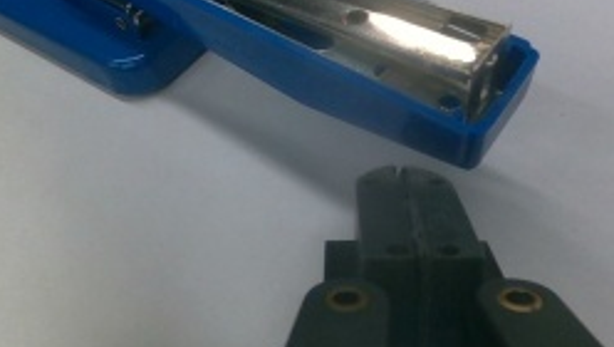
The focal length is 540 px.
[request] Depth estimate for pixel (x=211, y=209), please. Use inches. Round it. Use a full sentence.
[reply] Along the camera's viewing axis, pixel (x=211, y=209) is 5 inches out.
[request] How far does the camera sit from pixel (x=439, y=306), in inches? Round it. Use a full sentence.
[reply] The range from the camera to pixel (x=439, y=306) is 3 inches.
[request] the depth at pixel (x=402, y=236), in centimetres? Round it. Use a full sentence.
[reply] The estimated depth of pixel (x=402, y=236) from the camera is 8 centimetres.
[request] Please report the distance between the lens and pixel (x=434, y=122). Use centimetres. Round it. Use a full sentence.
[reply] The depth of pixel (x=434, y=122) is 9 centimetres.
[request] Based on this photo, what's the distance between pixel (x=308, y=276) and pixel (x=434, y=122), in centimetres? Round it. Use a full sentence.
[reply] Pixel (x=308, y=276) and pixel (x=434, y=122) are 4 centimetres apart.
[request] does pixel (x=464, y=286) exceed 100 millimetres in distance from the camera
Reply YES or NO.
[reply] NO
